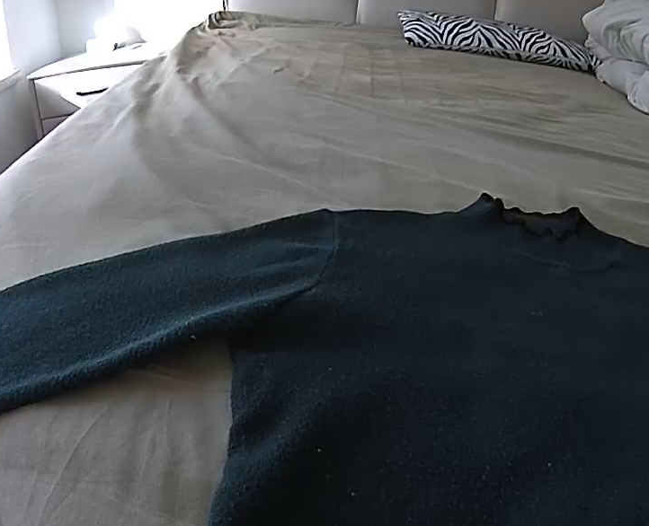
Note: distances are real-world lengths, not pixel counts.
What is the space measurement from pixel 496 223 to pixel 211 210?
0.874 ft

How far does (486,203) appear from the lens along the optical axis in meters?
0.531

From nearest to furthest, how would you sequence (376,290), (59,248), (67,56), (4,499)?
1. (4,499)
2. (376,290)
3. (59,248)
4. (67,56)

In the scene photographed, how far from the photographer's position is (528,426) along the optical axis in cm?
28.5

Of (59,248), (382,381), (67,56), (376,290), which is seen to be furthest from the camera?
(67,56)

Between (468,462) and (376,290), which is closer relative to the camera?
(468,462)

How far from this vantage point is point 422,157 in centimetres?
68.0

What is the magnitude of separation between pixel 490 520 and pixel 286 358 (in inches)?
5.86

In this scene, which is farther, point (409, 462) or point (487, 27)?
point (487, 27)

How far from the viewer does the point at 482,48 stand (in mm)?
1627

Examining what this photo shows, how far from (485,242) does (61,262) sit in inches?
14.39

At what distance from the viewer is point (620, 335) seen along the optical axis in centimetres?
36.9

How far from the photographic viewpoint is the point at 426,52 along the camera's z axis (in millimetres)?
1515

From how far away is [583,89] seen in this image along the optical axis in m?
1.344

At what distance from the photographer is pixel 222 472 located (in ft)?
0.830

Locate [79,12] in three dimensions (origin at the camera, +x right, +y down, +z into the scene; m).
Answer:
(-1.057, -1.216, 2.179)

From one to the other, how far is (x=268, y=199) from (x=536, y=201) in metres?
0.291

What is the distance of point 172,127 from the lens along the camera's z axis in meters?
0.771

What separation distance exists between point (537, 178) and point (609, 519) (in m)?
0.505

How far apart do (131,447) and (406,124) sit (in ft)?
2.176

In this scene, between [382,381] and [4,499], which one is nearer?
[4,499]

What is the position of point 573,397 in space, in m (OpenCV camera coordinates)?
(0.153, 0.074, 0.308)

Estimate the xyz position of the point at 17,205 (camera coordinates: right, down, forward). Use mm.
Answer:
(-338, -84, 557)
